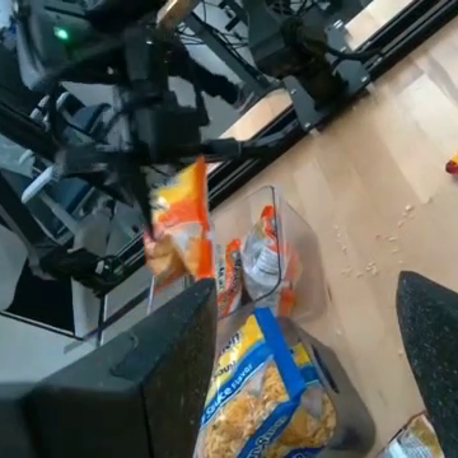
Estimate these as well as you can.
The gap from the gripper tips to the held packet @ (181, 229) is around 29.0 centimeters.
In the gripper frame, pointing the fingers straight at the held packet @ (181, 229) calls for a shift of 8.7 centimeters to the left and 8.1 centimeters down.
